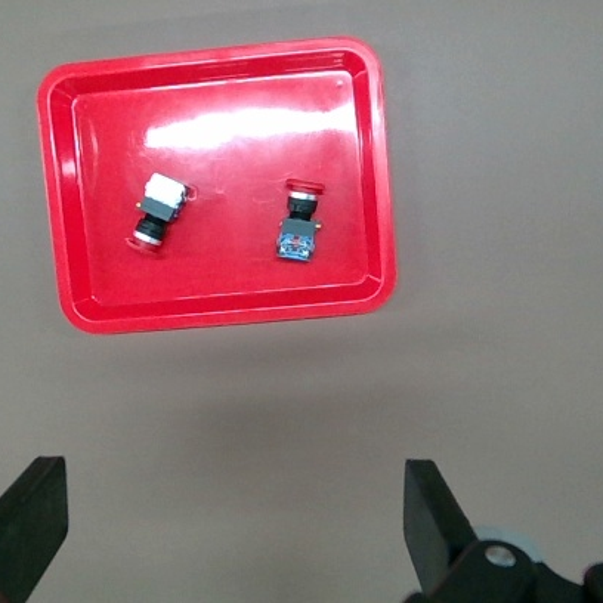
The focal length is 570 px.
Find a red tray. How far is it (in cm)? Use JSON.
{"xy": [241, 121], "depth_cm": 57.0}
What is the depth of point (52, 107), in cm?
55.1
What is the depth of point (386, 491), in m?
0.600
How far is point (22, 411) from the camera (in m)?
0.604
